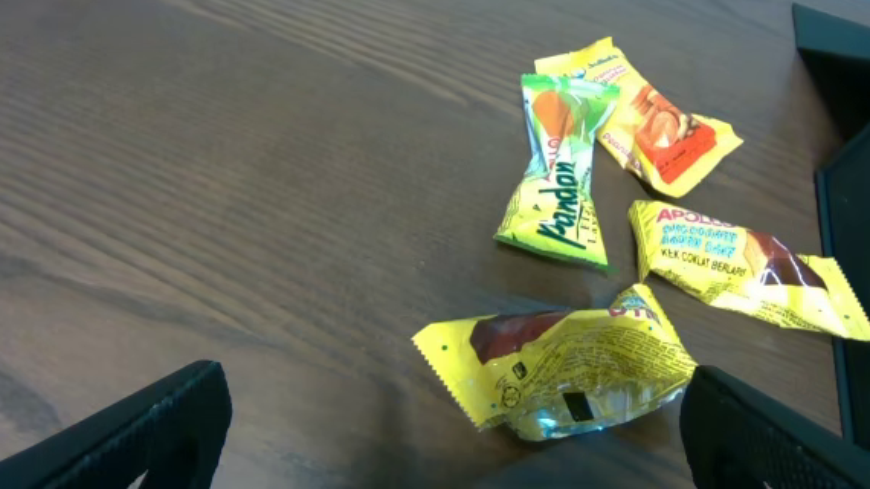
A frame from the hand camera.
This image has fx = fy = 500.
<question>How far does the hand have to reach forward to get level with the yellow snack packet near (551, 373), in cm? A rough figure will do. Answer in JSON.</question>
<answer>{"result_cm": 7}</answer>
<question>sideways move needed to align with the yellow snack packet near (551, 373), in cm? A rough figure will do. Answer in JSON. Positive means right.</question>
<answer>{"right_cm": 4}</answer>
